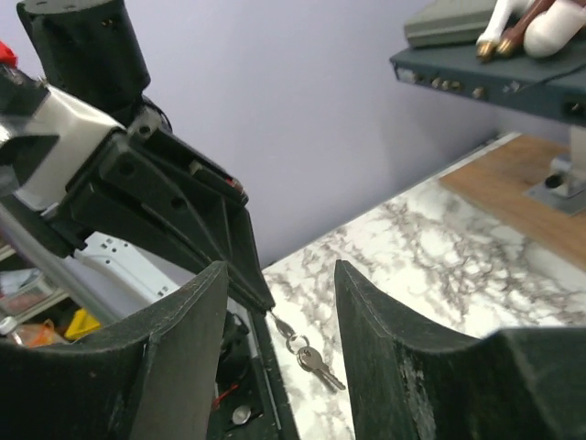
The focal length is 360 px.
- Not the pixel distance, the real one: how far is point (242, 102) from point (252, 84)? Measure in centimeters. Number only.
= 4
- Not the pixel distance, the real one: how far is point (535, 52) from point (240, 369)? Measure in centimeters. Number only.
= 60
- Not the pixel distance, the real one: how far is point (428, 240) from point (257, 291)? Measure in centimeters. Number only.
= 55
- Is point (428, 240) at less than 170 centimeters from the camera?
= Yes.
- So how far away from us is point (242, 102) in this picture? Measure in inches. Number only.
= 28
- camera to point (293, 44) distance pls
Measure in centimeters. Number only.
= 70
